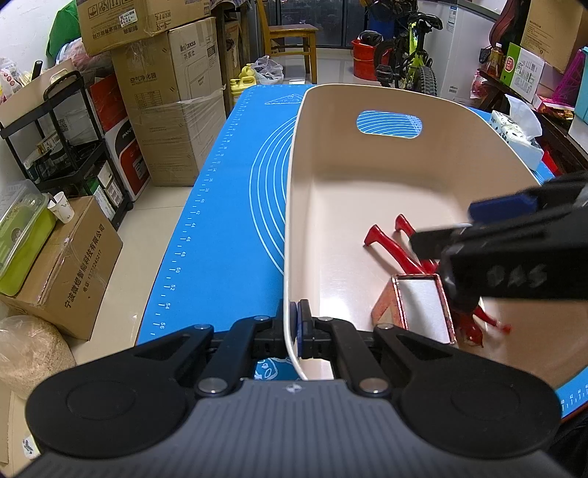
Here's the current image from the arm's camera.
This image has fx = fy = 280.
The camera is separated from the spot at pixel (267, 174) by 33.8 cm.
The camera is separated from the spot at pixel (290, 105) by 47.8 cm.
The camera is separated from the spot at pixel (374, 263) by 25.0 cm.
The camera is separated from the spot at pixel (254, 417) by 4.9 cm.
